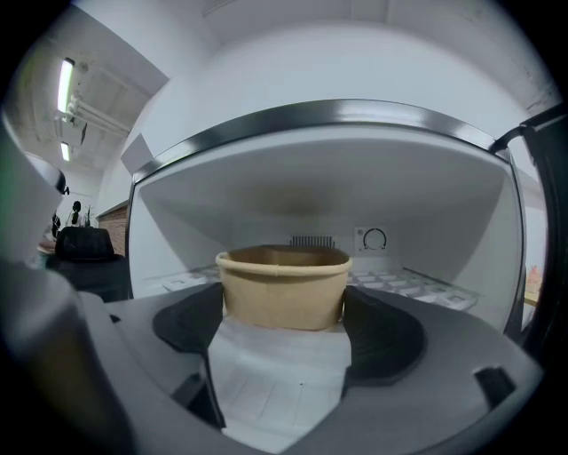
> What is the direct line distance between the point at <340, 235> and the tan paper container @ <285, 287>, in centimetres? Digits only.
20.7
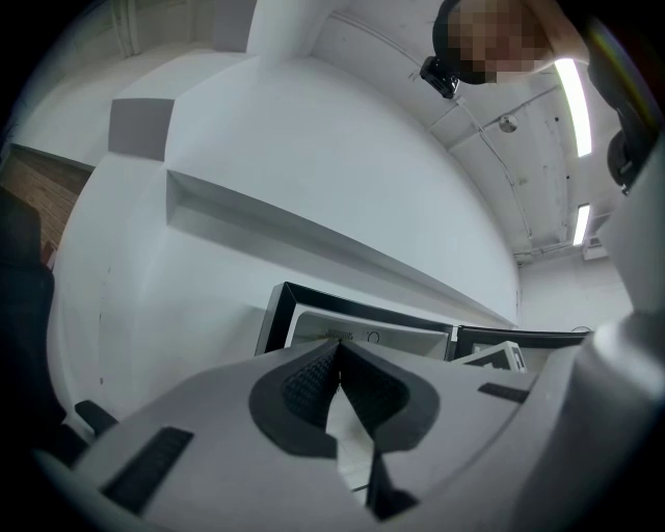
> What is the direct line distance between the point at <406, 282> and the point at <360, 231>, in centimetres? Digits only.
51.4
